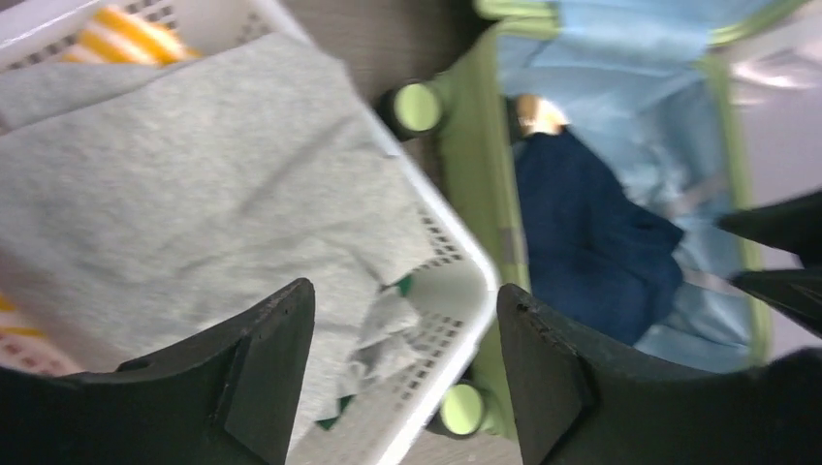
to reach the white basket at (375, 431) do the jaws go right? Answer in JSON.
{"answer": false}
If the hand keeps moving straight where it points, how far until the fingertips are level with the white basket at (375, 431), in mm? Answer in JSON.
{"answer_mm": 6}
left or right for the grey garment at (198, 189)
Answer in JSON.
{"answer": "left"}
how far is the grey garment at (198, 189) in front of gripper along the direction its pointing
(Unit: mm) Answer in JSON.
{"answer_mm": 79}
